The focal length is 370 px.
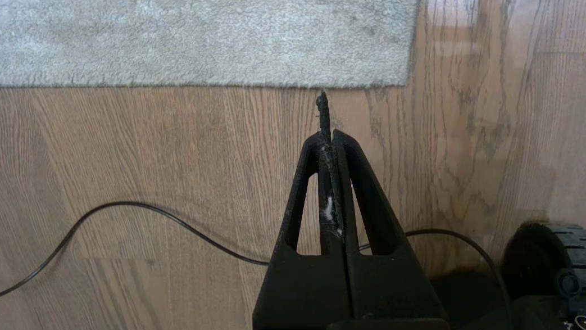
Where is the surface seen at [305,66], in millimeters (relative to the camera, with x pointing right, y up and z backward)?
(15, 114, -421)

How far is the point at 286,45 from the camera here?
417mm

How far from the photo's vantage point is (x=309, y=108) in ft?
1.541

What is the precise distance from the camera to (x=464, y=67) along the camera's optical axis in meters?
0.438

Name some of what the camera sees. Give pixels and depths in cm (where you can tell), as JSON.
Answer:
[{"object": "base wheel", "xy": [562, 258], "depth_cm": 43.2}, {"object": "rug", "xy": [175, 16], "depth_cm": 41.8}, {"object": "cable", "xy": [127, 203]}]

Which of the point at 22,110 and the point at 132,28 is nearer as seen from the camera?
the point at 132,28

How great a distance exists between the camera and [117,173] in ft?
1.701

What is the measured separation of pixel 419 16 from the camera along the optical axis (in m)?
0.418

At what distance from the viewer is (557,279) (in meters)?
0.429

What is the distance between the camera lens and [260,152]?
495 millimetres

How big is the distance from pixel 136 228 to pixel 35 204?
0.507 feet

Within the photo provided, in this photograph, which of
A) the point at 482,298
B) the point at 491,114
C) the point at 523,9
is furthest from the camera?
the point at 482,298

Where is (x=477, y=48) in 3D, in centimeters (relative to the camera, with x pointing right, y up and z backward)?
(21.9, 13.9, -42.8)

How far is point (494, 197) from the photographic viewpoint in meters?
0.511

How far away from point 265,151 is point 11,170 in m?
0.371

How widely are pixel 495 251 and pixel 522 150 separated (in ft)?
0.545

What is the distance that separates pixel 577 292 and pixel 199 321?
0.545m

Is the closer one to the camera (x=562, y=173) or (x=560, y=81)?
(x=560, y=81)
